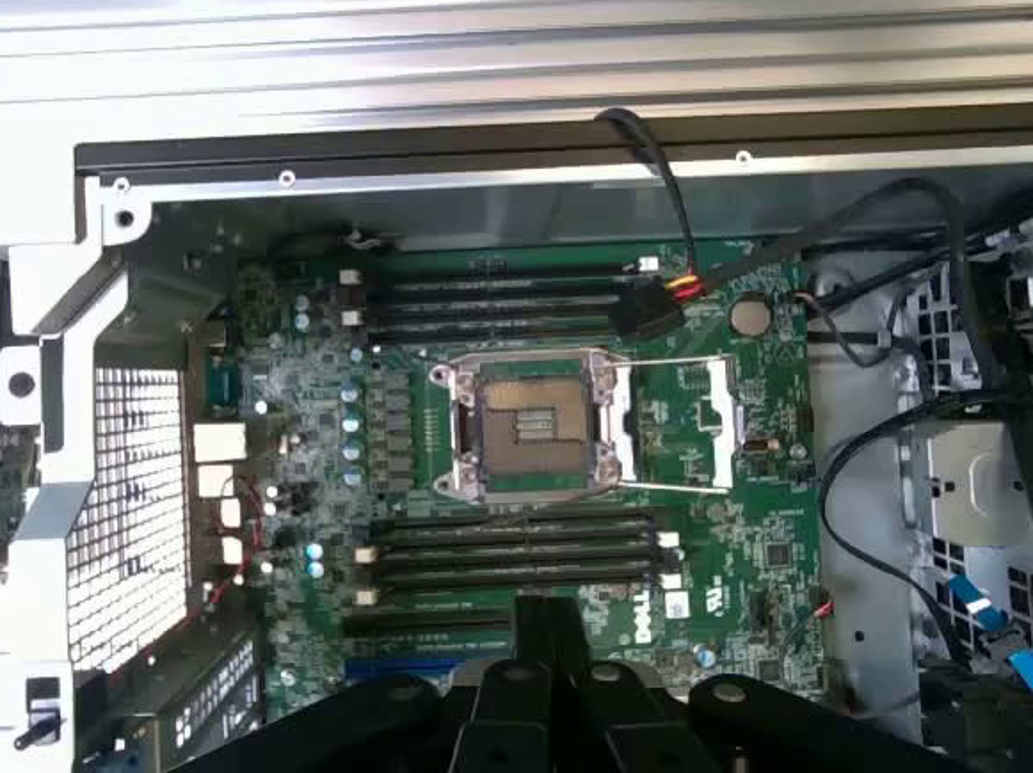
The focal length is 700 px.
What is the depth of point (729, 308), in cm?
36.0
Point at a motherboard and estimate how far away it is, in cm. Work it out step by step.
Position in the image: (472, 448)
Edges: (257, 485), (811, 463)
Apparent size = √((811 − 257)² + (485 − 463)²) = 554 px
Physical size ≈ 28.4 cm
Distance = focal length × physical size / apparent size = 700 × 28.4 / 554 = 35.9 cm
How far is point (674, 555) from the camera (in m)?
0.346
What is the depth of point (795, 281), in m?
0.363
